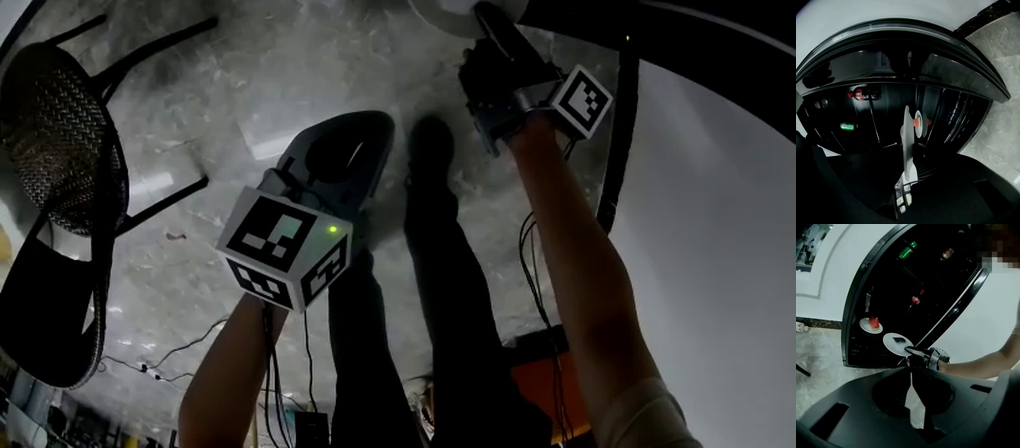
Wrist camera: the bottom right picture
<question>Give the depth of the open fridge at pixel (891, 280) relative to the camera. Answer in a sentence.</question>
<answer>Seen from the camera, the open fridge at pixel (891, 280) lies at a depth of 30.9 centimeters.</answer>
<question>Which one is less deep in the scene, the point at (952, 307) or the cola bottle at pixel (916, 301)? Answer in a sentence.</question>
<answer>From the camera's viewpoint, the closer of the point at (952, 307) and the cola bottle at pixel (916, 301) is the point at (952, 307).</answer>
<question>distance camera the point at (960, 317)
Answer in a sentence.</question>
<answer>Measured from the camera, the point at (960, 317) is 25.5 centimeters away.</answer>
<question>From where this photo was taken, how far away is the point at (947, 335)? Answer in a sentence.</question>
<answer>The range from the camera to the point at (947, 335) is 30.1 centimeters.</answer>
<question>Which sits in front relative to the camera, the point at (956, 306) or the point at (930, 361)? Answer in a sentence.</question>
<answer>Looking at the point at (956, 306) and the point at (930, 361), the camera sits closer to the point at (930, 361).</answer>
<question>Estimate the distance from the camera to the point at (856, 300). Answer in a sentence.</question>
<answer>Looking through the camera, the point at (856, 300) is about 14.1 centimeters away.</answer>
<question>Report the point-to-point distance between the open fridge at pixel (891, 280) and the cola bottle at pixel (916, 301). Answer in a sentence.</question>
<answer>The 3D distance between the open fridge at pixel (891, 280) and the cola bottle at pixel (916, 301) comes to 19.7 centimeters.</answer>
